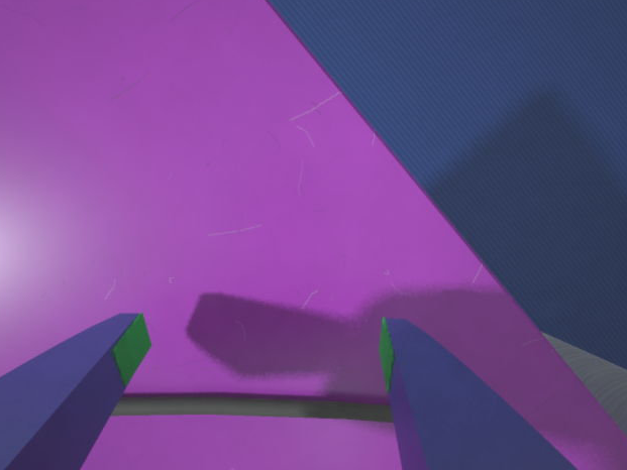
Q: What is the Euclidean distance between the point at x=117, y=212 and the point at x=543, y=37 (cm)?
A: 110.7
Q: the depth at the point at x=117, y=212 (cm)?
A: 13.1
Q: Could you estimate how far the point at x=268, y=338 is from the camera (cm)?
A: 13.9
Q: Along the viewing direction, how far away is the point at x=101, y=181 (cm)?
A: 13.0
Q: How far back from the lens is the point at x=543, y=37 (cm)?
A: 86.1
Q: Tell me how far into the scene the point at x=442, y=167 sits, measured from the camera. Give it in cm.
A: 85.5
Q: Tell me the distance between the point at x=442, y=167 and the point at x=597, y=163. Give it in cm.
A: 42.7
